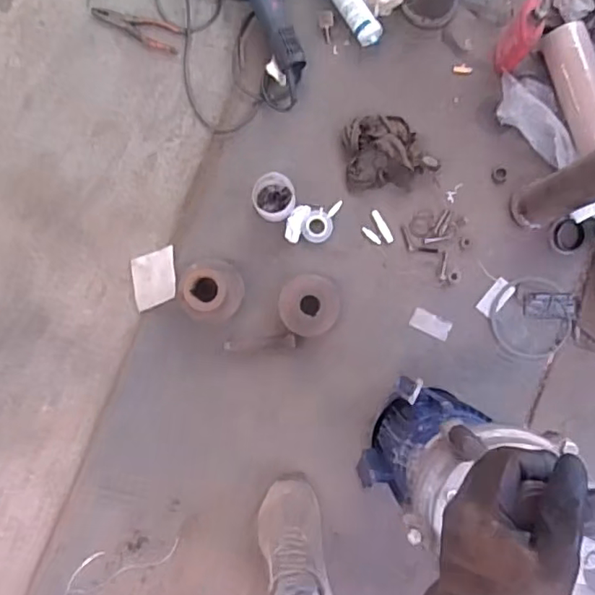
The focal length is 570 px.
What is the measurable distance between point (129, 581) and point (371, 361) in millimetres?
663

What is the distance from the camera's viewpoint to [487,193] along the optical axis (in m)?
1.177

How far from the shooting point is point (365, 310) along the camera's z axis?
118.2 centimetres

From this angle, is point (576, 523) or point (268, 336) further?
point (268, 336)

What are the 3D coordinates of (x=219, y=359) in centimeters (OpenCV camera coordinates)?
(-15.8, 12.7, 117.0)

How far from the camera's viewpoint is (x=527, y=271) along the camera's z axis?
1172mm

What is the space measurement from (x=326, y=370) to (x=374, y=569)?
0.411 m

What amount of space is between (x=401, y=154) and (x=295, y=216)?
0.789 feet

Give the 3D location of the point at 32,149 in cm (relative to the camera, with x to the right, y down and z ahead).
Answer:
(-55.3, -30.9, 120.2)

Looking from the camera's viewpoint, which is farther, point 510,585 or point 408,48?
point 408,48

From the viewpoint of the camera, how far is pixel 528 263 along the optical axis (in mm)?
1170

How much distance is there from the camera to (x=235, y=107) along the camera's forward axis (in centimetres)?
119.2

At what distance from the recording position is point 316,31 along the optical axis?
1.182m

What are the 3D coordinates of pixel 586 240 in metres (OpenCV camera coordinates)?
(0.586, -0.116, 1.164)

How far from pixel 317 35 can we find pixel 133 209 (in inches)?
20.50

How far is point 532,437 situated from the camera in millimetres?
667

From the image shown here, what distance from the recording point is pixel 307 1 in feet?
3.883

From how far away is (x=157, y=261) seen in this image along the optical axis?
1.155 m

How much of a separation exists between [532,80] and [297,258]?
0.606m

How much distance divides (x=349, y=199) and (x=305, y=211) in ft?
0.309
